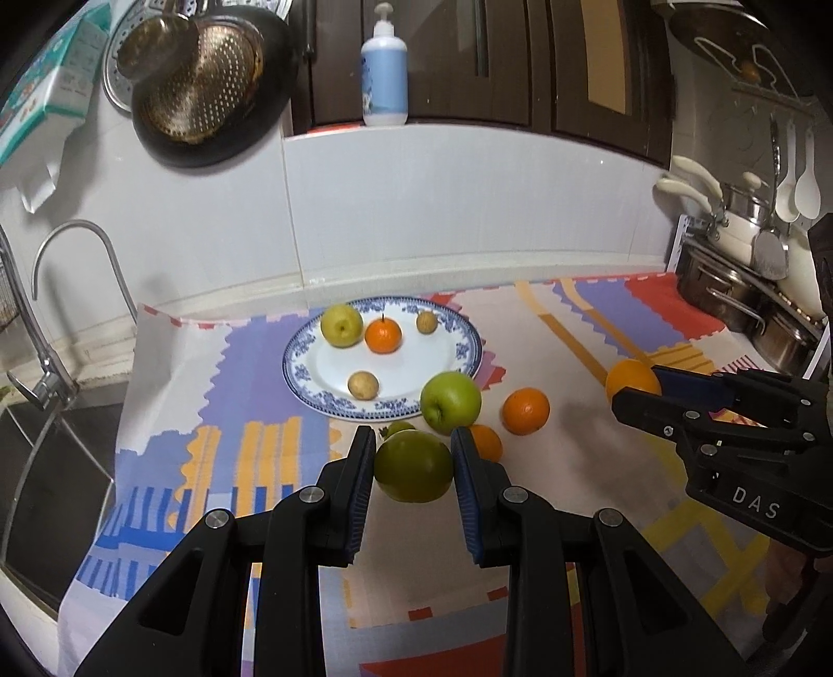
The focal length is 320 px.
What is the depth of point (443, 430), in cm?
24.5
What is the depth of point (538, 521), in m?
0.065
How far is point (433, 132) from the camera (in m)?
0.333
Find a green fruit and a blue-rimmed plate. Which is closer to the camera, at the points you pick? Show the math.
Green fruit: at (412, 465), depth ≈ 10.2 cm
Blue-rimmed plate: at (471, 340), depth ≈ 35.5 cm
Depths: 10.2 < 35.5
Closer to the camera: green fruit
